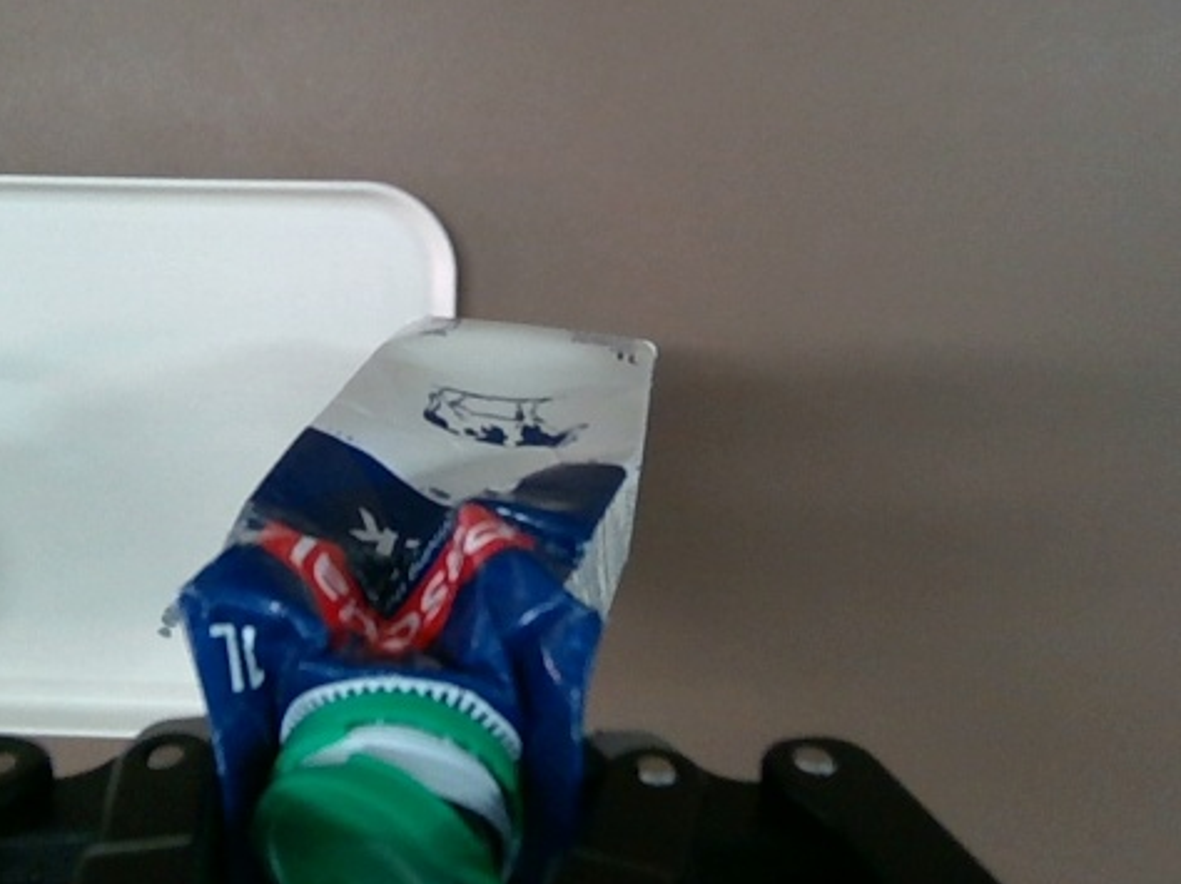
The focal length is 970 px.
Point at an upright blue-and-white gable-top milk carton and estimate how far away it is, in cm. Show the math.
Position in the image: (457, 568)
Edges: (178, 596), (597, 656)
Span in the image = sqrt((597 - 178)^2 + (656 - 596)^2) = 423 px
Real span ≈ 4.8 cm
Depth = focal length * real span / span in the image = 970 * 4.8 / 423 = 11.0 cm
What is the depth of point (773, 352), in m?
0.37
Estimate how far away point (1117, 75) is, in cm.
35.4
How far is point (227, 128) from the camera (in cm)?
36.0
